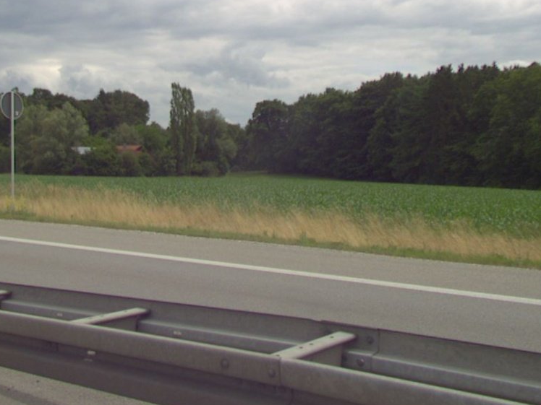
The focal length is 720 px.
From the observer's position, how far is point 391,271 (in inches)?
399

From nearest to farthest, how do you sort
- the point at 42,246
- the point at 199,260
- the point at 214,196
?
the point at 199,260, the point at 42,246, the point at 214,196

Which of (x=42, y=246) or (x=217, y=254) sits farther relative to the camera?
(x=42, y=246)

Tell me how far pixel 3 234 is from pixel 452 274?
882 cm

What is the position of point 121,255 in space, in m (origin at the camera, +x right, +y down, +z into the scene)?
(-2.36, 0.81, 11.24)

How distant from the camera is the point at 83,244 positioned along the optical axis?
41.3ft

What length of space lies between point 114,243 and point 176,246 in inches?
47.5

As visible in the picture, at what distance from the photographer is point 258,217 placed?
3079cm

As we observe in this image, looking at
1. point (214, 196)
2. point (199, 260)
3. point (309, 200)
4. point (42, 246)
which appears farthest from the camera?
point (309, 200)

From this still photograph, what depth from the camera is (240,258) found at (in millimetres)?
11072

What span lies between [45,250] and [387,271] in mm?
5599

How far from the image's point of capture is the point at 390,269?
34.1 feet

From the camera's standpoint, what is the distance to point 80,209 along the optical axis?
3534 centimetres

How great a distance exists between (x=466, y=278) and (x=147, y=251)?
16.1 ft

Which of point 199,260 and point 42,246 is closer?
point 199,260

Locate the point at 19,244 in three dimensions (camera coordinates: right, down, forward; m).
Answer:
(-4.46, 0.75, 12.40)

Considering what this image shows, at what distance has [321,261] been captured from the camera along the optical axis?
1120cm

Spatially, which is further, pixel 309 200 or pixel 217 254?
pixel 309 200

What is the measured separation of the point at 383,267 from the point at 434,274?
2.85 feet

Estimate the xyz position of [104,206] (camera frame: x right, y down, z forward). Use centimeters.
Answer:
(-795, 24, 3383)

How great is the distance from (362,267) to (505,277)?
1.82 m

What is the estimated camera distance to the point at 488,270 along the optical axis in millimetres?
10439

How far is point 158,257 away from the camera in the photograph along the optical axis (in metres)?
11.0
